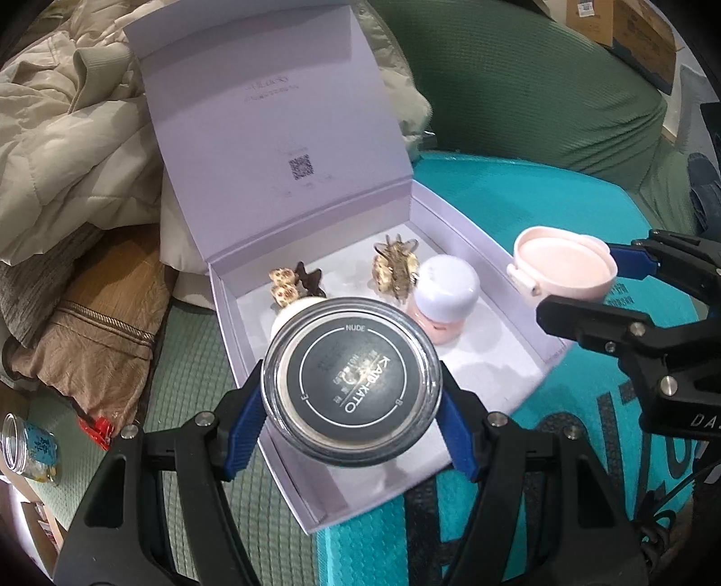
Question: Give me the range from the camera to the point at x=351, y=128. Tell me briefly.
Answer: About 22.6 cm.

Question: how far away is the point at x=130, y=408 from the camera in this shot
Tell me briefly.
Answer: Roughly 18.2 cm from the viewpoint.

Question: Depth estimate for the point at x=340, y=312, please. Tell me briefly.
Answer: About 10.0 cm from the camera.

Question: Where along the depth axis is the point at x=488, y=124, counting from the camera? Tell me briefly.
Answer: That's 38.9 cm.

